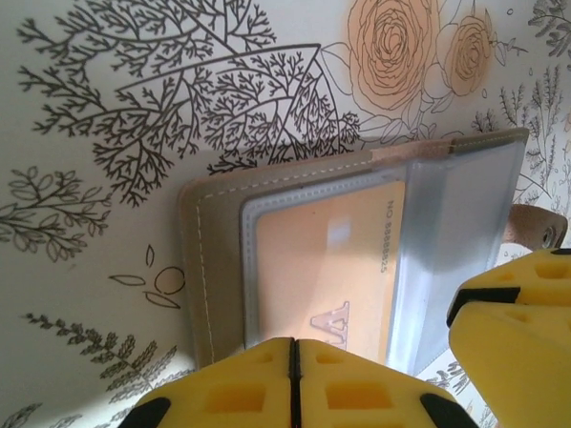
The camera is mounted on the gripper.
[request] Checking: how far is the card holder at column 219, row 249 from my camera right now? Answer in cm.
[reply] about 8.7 cm
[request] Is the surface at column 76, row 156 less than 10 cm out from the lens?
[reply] yes
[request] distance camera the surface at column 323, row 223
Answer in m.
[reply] about 0.101 m
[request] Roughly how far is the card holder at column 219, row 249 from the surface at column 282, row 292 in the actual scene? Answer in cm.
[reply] about 2.2 cm
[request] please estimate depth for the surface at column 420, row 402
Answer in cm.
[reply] about 6.0 cm
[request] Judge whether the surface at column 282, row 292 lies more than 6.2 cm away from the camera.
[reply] yes
